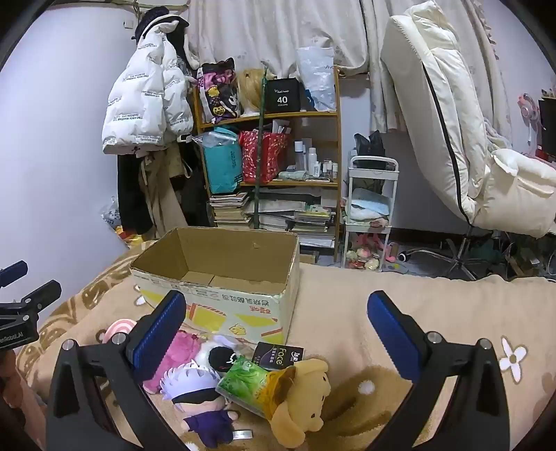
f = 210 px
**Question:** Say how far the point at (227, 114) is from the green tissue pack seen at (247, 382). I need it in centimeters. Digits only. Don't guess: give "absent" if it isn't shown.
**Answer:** 105.6

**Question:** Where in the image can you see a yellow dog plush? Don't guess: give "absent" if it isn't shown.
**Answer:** (302, 399)

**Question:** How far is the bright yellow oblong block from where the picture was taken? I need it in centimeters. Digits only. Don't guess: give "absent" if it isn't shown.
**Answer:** absent

